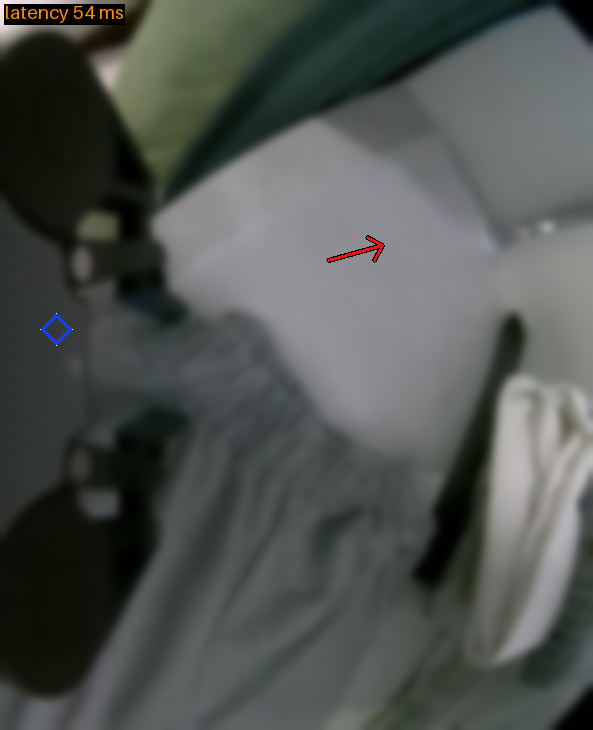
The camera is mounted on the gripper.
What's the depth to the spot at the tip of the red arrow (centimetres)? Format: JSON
{"result_cm": 26.4}
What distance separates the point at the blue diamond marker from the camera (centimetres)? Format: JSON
{"result_cm": 5.3}
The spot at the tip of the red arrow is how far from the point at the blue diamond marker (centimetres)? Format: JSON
{"result_cm": 26.9}
